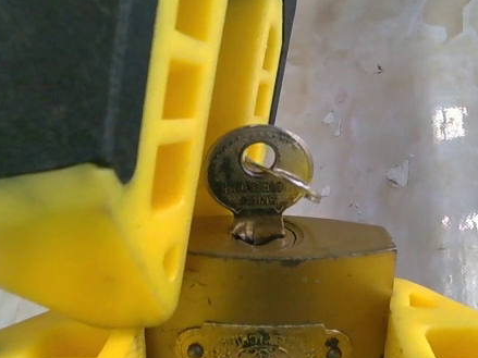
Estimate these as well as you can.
1. If pixels are streamed from the bottom row upward, does the key @ (258,193) arrive after the brass padlock?
A. yes B. no
A.
2. Taking the top-left corner as the origin, which would have the maximum y pixel coordinate, the brass padlock or the key @ (258,193)?
A. the brass padlock B. the key
A.
